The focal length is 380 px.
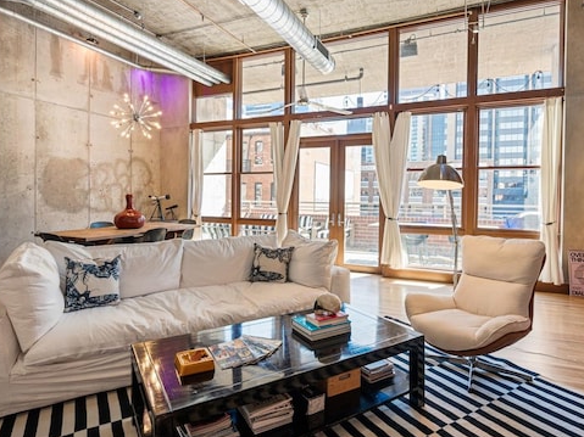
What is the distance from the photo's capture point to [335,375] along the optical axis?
6.77 feet

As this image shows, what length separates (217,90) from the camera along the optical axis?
24.6ft

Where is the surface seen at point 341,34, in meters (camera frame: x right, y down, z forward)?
(0.85, -3.16, 6.34)

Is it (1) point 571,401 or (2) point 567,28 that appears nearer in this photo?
(1) point 571,401

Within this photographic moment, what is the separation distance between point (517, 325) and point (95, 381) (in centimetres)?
281

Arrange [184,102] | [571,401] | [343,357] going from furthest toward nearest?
[184,102] > [571,401] > [343,357]

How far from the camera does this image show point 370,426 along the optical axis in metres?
2.24

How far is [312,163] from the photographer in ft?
22.2

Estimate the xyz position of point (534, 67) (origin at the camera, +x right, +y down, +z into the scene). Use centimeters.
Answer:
(345, -216, 536)

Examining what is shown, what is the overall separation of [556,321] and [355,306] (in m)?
2.09

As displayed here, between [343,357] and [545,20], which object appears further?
[545,20]

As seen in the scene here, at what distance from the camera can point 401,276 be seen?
603 cm

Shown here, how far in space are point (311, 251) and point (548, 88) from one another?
4277 millimetres

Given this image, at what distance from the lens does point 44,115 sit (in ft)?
19.2

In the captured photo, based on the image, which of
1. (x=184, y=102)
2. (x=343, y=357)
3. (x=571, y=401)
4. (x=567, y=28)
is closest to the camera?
(x=343, y=357)

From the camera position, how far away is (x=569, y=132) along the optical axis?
5.10 metres

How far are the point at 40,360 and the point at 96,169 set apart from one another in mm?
5256

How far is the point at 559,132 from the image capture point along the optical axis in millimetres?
5142

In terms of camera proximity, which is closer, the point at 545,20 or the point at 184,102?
the point at 545,20

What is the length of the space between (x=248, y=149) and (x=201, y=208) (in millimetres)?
1598

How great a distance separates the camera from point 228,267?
3.64 metres

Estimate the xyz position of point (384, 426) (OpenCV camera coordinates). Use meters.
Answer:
(0.53, 1.20, 2.24)

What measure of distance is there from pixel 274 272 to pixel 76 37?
517 cm
